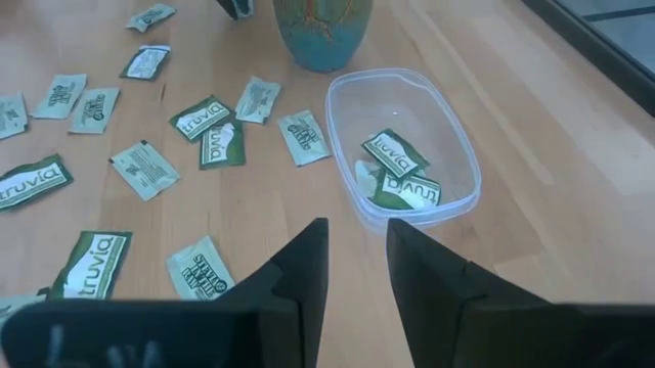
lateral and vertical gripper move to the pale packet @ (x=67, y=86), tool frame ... Left by 281 mm; up by 31 mm.
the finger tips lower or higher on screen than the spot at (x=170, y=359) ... Higher.
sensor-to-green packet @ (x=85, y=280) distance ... 225 mm.
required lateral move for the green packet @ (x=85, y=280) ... Left.
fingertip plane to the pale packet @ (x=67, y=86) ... 256 mm.
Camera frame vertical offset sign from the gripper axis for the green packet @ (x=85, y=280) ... Down.
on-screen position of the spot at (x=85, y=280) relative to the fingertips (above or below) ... Below.
